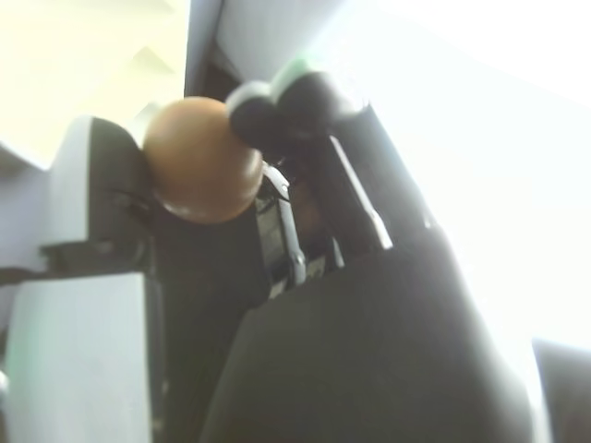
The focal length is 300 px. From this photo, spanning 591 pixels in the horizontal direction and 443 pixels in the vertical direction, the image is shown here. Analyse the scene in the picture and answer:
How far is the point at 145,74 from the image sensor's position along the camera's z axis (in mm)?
266
